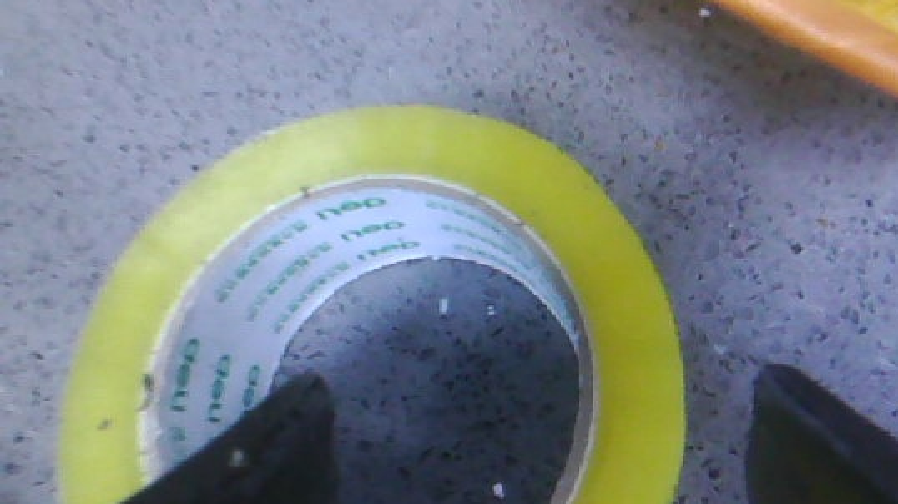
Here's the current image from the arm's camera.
Q: Do we move right or left to line up with the tape at [343, 196]?
A: left
Q: What distance along the pointing axis separates the jaws from the tape at [343, 196]? A rough figure will do.
A: 5 cm
Q: In this camera frame, is the tape at [343, 196] above or below where the gripper is pointing, i.e. should it move up or down?
A: up
